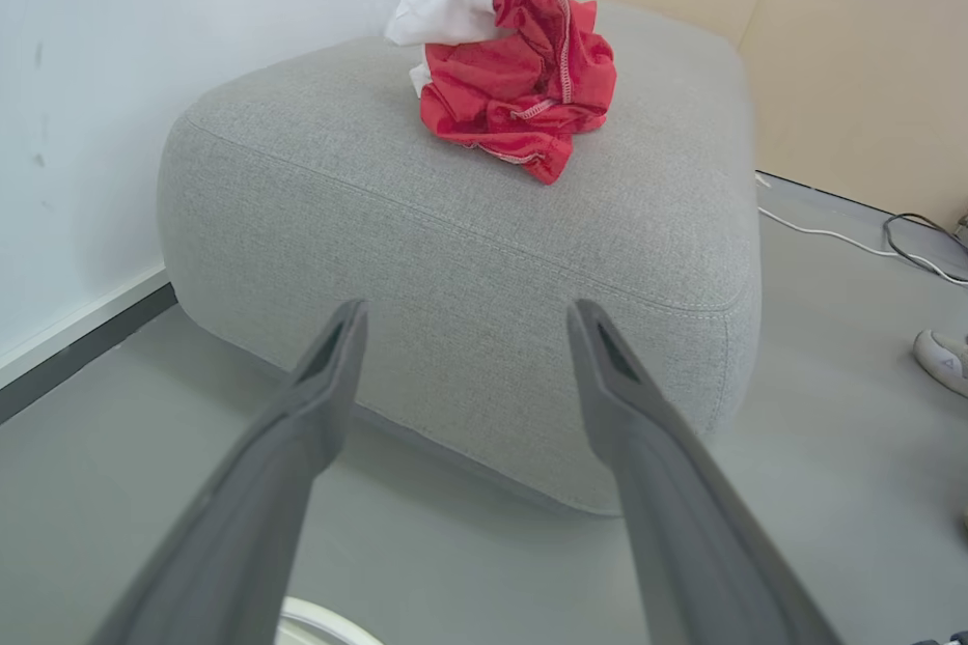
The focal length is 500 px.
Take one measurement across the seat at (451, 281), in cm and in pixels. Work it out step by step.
Physical size ≈ 55.5 cm
Endpoints: (192, 319), (760, 237)
Apparent size = √((760 - 192)² + (319 - 237)²) = 574 px
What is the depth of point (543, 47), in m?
0.382
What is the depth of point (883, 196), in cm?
133.3
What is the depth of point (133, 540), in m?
0.469
